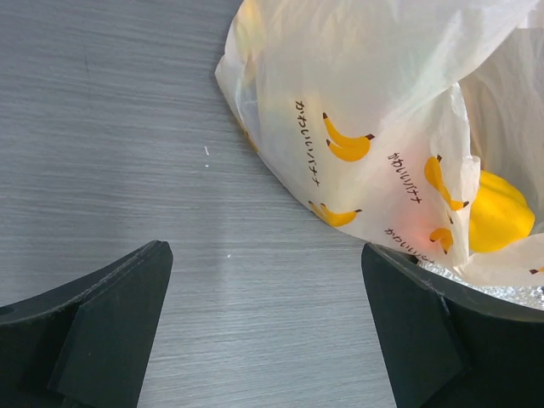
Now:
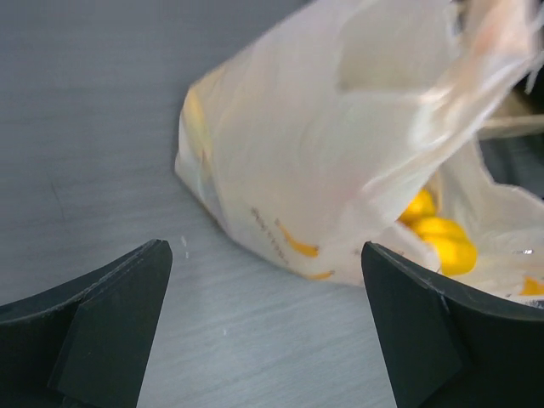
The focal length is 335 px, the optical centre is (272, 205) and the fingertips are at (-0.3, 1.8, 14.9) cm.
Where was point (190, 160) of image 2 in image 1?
[234, 61]
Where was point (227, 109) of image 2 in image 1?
out of view
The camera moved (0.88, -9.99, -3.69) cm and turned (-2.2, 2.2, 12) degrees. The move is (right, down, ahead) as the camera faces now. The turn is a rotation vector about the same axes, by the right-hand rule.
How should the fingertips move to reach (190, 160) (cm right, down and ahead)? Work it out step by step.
Match in image 1: (234, 61)
Lens distortion: small
Corrected for the turn = (234, 61) rotated by (2.2, -2.2, -12) degrees = (189, 57)
Shift in y = 57 − 160 = -103 px
Pixels from centre = 57 − 205 = -148 px
Depth = (focal length × move down − pixels from centre × move ahead) ÷ shift = (335 × (-9.99) − (-148) × (-3.69)) ÷ (-103) = (-3346.65 − 546.12) ÷ (-103) = -3892.77 ÷ (-103) = 37.8 cm
Right of the camera = (x − centre x) × depth ÷ focal length = (190 − 272) × 37.8 ÷ 335 = -9.3 cm
Down from the camera = (y − centre y) × depth ÷ focal length = (160 − 205) × 37.8 ÷ 335 = -5.1 cm
Offset = (right, down, depth) − fingertips = (-9.3, -5.1, 37.8) − (-0.3, 1.8, 14.9) = (-9.0, -6.9, 22.9) cm
Is that point where the fingertips would close? no
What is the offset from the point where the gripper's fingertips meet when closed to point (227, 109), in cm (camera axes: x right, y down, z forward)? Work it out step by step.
Match in image 1: out of view, so can't triangulate
Depth ≈ 29.6 cm
Right of the camera = (x − centre x) × depth ÷ focal length = (227 − 272) × 29.6 ÷ 335 = -4.0 cm
Down from the camera = (y − centre y) × depth ÷ focal length = (109 − 205) × 29.6 ÷ 335 = -8.5 cm
Offset = (right, down, depth) − fingertips = (-4.0, -8.5, 29.6) − (-0.3, 1.8, 14.9) = (-3.7, -10.3, 14.7) cm
Is that point where the fingertips would close? no
